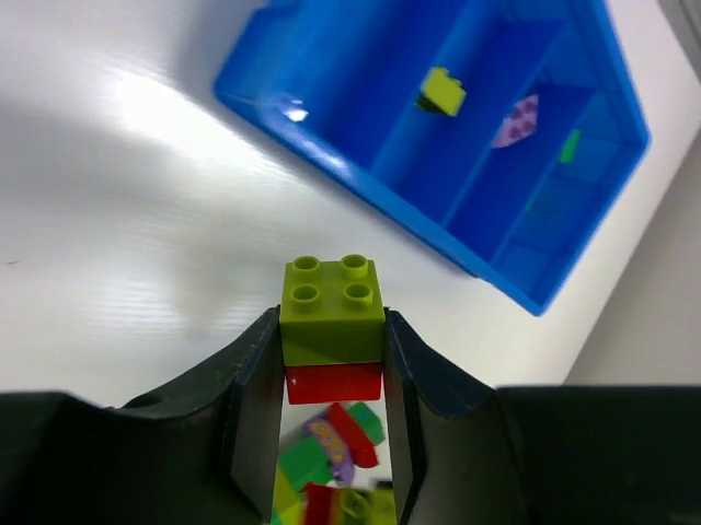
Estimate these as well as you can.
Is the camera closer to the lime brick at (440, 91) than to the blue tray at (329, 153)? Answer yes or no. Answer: no
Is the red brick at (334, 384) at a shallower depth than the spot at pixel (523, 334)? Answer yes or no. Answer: yes
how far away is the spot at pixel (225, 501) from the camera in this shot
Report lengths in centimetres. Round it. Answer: 7cm from the camera.
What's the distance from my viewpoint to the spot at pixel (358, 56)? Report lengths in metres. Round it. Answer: 0.28m.
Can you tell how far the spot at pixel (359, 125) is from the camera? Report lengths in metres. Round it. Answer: Around 0.27m.
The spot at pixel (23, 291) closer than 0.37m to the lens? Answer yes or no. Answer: yes
